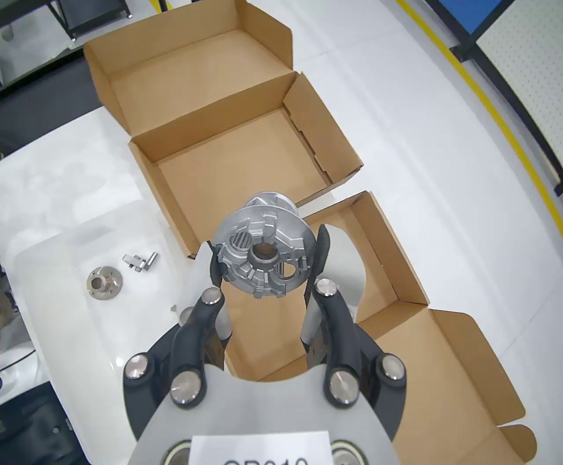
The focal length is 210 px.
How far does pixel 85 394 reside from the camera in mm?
316

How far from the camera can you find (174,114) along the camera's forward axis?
1.135 ft

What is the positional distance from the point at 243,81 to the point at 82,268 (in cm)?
42.7

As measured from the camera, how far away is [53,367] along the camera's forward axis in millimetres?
317

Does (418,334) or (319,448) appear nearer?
(319,448)

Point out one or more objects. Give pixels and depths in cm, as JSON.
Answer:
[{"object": "cast hub", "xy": [260, 246], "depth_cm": 12.4}]

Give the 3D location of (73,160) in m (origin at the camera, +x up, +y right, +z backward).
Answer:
(0.135, -0.381, -0.387)

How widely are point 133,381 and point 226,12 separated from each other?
63.2 cm

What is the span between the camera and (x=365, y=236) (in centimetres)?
39.9

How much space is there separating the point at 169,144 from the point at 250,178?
158 mm

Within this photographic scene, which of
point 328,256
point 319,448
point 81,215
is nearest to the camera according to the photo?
point 319,448

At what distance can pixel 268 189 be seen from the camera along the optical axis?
40.3 cm

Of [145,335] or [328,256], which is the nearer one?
[328,256]

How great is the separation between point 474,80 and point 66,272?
2150 millimetres

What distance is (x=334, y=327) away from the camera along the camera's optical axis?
0.238ft

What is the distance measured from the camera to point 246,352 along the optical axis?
34.7 cm

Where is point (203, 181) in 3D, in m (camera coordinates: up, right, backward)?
(0.091, -0.131, -0.397)

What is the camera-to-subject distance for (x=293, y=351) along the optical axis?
13.90 inches
